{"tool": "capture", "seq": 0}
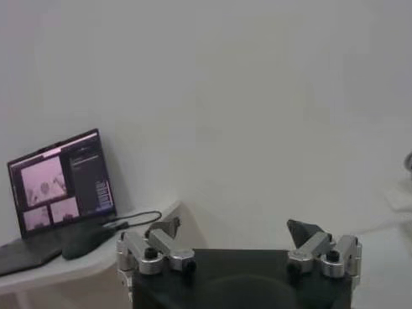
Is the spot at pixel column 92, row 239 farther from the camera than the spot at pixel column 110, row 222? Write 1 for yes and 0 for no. 0
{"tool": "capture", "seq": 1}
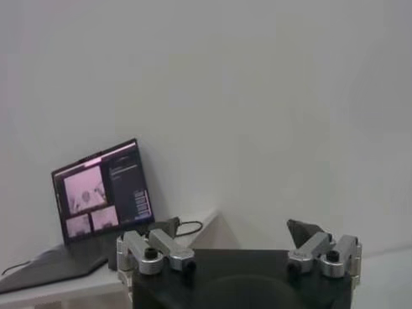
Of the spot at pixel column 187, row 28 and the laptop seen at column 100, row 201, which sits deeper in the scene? laptop seen at column 100, row 201
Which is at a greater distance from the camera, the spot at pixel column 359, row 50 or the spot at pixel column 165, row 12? spot at pixel column 165, row 12
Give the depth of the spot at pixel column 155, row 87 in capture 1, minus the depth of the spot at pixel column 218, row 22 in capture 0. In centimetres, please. 12.4
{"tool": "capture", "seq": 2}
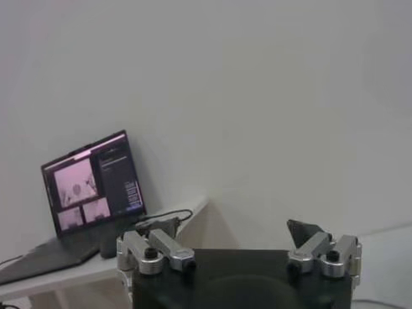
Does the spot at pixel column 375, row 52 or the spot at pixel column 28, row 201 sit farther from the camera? spot at pixel column 28, row 201
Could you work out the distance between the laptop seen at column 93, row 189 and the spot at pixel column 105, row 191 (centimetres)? 5.1
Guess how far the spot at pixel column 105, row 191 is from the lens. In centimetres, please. 89.1
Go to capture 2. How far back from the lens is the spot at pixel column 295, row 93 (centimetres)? 67.1
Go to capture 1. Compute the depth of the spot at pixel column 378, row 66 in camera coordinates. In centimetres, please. 59.1
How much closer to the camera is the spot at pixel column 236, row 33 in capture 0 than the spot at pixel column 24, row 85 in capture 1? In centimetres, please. 36.9
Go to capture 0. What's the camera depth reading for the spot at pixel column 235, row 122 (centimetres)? 72.1
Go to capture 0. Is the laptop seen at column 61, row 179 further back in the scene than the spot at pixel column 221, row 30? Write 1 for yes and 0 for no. 1
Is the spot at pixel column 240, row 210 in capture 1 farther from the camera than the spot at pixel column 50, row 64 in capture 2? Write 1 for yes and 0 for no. 0
